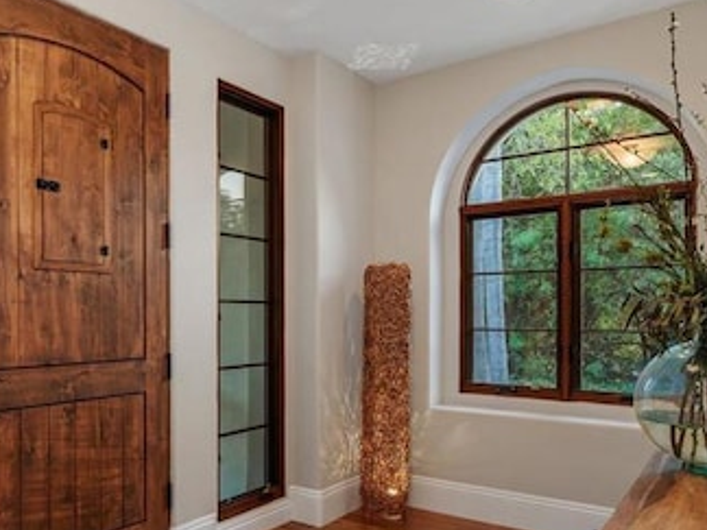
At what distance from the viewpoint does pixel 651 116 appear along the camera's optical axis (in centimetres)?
390

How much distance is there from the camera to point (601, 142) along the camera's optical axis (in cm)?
381

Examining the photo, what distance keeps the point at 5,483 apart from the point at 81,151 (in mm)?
1364

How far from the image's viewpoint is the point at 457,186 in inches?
171

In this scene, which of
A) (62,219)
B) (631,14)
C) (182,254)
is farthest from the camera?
(631,14)

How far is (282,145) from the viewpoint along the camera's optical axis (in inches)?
152

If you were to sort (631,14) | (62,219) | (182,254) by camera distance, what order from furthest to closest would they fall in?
1. (631,14)
2. (182,254)
3. (62,219)

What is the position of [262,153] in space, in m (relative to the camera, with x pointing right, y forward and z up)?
(-0.54, 3.84, 0.64)

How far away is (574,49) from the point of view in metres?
3.90

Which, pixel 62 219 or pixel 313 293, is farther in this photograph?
pixel 313 293

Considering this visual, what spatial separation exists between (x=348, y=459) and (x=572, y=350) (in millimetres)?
1410

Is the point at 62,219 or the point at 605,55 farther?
the point at 605,55

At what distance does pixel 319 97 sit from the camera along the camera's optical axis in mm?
3886

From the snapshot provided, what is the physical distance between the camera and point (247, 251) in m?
3.70

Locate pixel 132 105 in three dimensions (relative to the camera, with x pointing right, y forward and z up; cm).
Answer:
(-99, 285, 72)

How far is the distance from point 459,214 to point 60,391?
271 cm

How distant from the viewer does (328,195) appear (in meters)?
3.92

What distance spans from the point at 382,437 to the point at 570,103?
2.17m

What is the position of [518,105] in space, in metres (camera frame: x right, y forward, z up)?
(0.92, 4.20, 0.92)

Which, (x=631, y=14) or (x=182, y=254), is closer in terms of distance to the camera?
(x=182, y=254)

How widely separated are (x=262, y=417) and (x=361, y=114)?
2002 mm

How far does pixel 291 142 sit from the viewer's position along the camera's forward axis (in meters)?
3.90

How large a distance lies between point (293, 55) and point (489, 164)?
1.36 m
